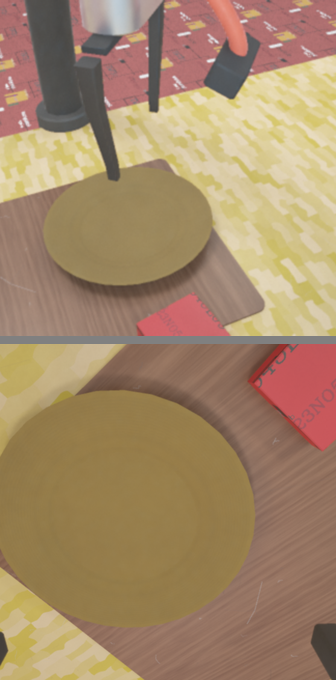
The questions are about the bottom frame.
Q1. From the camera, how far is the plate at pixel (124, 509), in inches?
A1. 10.1

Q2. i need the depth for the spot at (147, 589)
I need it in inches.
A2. 11.3

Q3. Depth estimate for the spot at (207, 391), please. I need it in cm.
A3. 22.4

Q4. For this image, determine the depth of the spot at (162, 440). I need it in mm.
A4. 228

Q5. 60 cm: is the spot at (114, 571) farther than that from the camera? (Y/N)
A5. N

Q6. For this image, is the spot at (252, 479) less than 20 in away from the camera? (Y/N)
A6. Y

